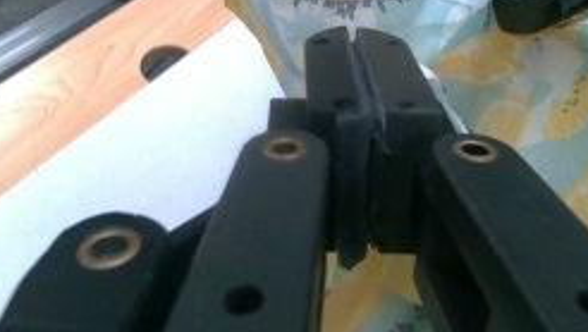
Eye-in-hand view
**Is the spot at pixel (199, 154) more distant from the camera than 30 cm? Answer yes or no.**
Yes

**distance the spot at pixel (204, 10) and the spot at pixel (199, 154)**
17.8 cm

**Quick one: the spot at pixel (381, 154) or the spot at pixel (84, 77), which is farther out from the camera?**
The spot at pixel (84, 77)

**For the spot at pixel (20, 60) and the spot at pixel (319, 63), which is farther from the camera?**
The spot at pixel (20, 60)

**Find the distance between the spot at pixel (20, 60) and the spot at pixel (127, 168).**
96.9 cm

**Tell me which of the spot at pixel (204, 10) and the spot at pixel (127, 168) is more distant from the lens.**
The spot at pixel (204, 10)

